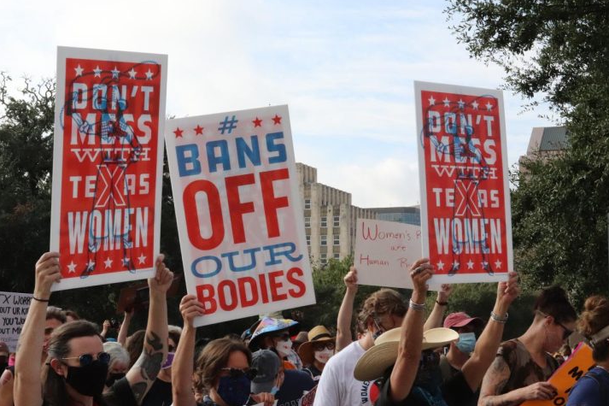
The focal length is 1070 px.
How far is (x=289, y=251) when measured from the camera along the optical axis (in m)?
6.07

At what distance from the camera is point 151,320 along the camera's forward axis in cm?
573

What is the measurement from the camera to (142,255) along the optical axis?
18.8 feet

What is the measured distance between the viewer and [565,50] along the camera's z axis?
2324cm

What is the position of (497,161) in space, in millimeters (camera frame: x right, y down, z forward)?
(1264, -274, 7045)

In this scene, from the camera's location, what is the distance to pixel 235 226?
6.02 meters

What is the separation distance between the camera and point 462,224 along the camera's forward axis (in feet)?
22.3

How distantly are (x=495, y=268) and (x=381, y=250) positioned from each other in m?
3.17

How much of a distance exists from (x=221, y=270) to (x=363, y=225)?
4552 millimetres

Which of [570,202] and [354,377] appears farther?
[570,202]

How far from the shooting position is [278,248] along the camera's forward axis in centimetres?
607

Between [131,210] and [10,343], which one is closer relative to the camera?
[131,210]

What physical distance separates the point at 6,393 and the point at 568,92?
18708mm

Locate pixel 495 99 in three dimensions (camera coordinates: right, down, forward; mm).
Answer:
(1265, -683, 7115)

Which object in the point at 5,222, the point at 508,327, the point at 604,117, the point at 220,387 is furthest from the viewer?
the point at 508,327

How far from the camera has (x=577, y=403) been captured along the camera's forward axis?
18.1 feet

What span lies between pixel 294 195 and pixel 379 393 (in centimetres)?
121

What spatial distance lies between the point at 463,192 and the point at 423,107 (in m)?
0.61

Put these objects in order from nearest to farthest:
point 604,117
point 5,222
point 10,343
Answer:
point 10,343
point 604,117
point 5,222

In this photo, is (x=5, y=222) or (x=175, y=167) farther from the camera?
(x=5, y=222)

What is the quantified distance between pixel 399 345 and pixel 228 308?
0.95 metres

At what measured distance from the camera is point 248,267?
5.96 m

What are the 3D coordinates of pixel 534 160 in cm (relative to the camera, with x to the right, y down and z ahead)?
(544, -101, 2550)
